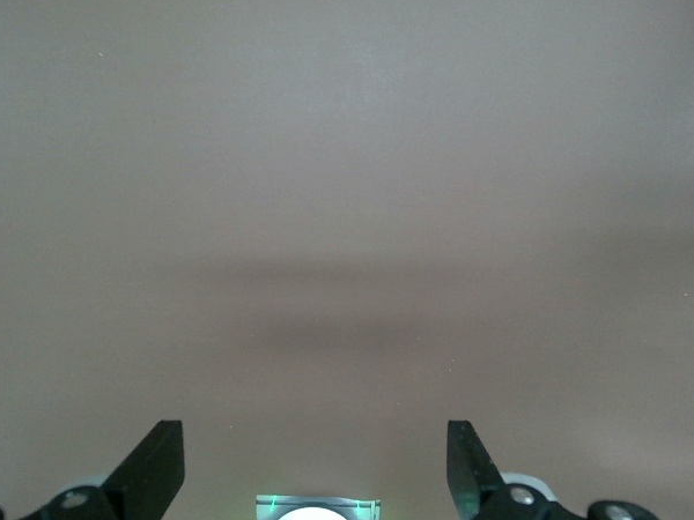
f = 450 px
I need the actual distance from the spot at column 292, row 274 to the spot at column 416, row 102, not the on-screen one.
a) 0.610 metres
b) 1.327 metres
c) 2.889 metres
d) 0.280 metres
d
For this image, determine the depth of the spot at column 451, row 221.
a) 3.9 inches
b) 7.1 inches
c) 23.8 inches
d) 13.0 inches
c
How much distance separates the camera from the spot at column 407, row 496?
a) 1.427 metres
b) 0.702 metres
b
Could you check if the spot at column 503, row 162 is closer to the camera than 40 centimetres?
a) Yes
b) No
b
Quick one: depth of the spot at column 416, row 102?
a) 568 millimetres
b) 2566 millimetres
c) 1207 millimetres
a
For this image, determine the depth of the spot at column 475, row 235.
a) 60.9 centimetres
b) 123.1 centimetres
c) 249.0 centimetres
a
